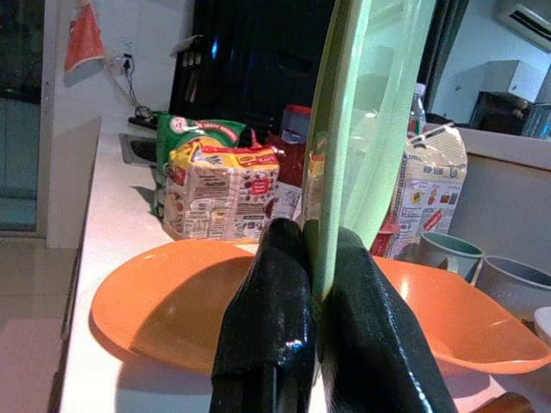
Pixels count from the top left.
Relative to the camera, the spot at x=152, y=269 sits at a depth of 35.7 centimetres.
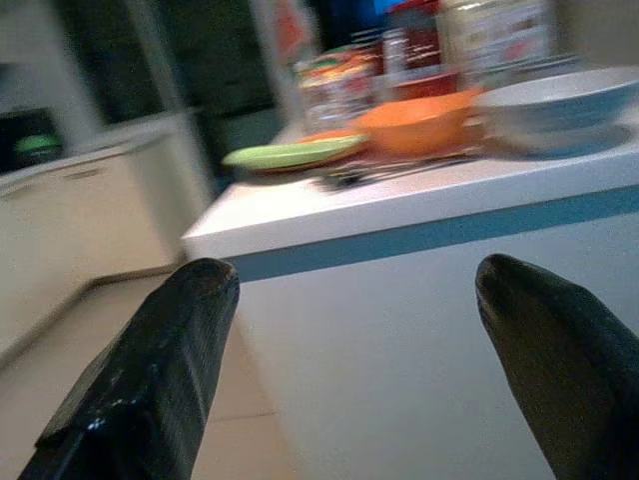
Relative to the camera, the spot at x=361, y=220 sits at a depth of 42.7 centimetres.
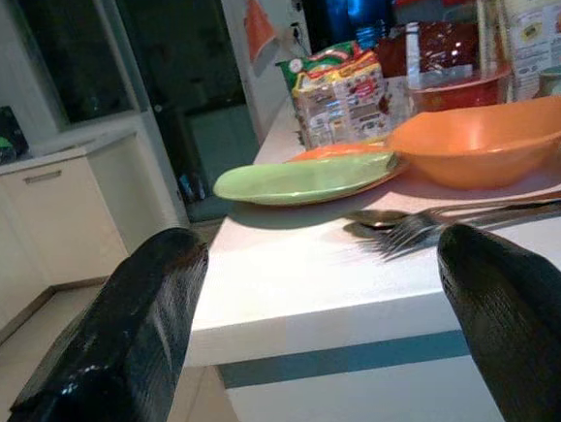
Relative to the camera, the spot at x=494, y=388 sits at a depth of 7.9 centimetres.
